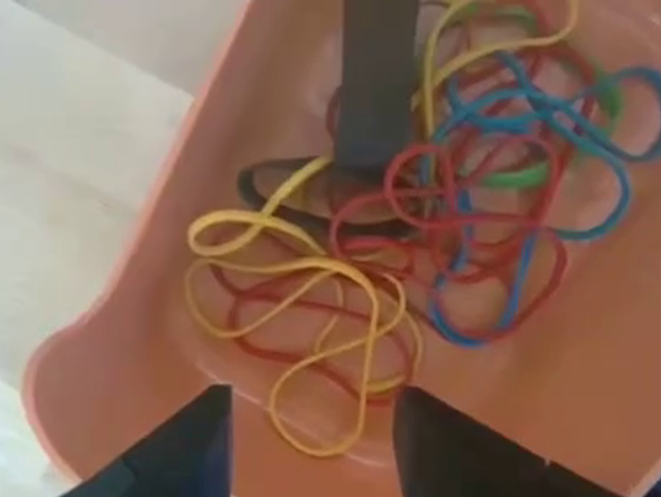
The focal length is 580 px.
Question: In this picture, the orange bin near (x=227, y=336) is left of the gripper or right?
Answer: left

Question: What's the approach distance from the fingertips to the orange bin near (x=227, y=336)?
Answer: 10.7 cm from the fingertips.

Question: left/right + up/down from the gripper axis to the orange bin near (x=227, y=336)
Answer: Go 2.4 cm to the left and 3.0 cm down.

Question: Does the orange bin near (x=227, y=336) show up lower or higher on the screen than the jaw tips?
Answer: In the shot, the orange bin near (x=227, y=336) appears higher than the jaw tips.

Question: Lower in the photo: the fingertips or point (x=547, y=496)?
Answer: Point (x=547, y=496) is lower in the photo.

